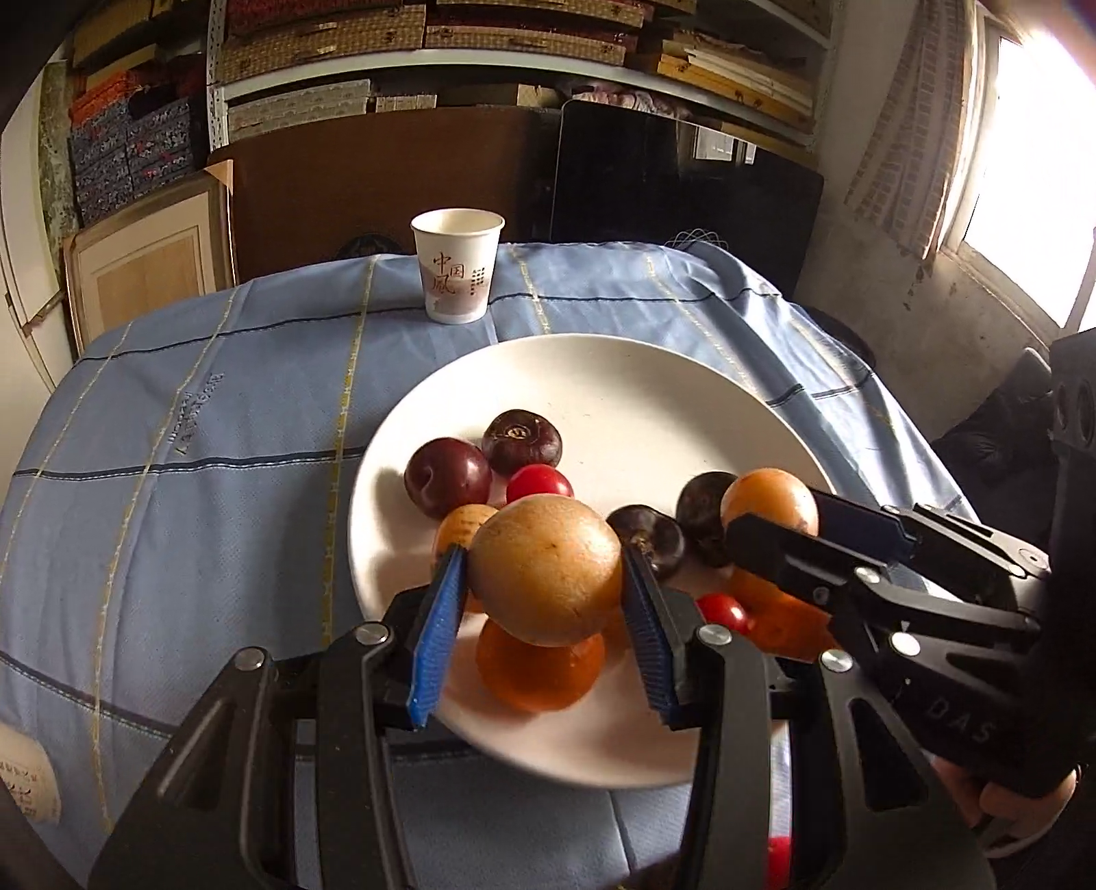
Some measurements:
The round tan fruit at pixel (x=546, y=573) stays put; to reach it, must the dark brown fruit at pixel (x=698, y=502) move farther from the camera or closer to it? Answer: closer
Which direction, right or left, would a robot push the dark brown fruit at pixel (x=698, y=502) to get it to the paper cup at pixel (x=458, y=239)? Answer: left
Along the camera's depth axis, is the paper cup at pixel (x=458, y=239) closer or farther than the round tan fruit at pixel (x=546, y=573)? Answer: farther
